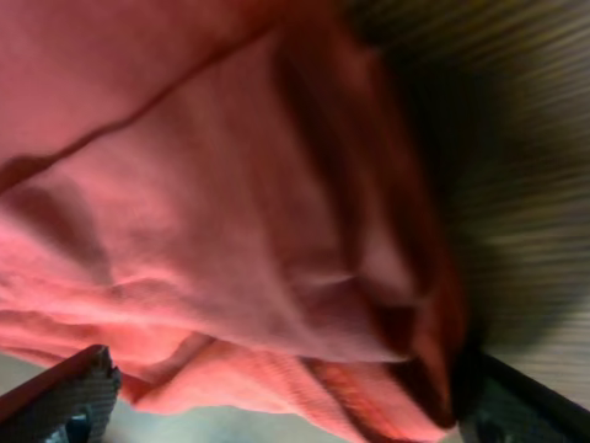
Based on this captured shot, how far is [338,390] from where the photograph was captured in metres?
0.089

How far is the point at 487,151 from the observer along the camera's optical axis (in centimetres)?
6.6

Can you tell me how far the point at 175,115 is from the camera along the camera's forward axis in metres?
0.070

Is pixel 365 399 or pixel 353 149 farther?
pixel 365 399

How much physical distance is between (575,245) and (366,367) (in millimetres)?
45

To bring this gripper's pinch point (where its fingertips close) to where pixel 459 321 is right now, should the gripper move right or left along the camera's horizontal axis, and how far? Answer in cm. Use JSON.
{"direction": "right", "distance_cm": 3.8}

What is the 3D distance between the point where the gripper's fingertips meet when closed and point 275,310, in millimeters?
21

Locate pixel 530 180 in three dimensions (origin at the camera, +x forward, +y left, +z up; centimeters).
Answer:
(6.6, -3.8, 0.7)

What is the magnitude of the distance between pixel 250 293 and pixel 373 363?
0.097ft

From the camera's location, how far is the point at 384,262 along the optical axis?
72 mm

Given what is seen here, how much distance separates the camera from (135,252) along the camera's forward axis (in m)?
0.094

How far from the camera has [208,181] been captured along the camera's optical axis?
0.074 meters

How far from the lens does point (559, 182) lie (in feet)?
0.209

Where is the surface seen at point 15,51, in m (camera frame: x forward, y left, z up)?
(0.081, 0.058, 0.036)

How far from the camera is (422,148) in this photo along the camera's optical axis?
70mm

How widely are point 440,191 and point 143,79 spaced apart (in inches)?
2.28

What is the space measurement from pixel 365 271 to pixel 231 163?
0.101 feet

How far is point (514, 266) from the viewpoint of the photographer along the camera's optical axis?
0.251 feet

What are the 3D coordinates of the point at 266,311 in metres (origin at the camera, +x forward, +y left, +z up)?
(0.084, 0.006, -0.019)

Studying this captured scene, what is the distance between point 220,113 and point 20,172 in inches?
2.58

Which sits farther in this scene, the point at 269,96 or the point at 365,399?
the point at 365,399

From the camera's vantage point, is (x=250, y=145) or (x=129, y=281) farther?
(x=129, y=281)

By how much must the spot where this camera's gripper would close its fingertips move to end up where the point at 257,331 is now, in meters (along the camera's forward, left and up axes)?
(-0.007, 0.006, 0.010)
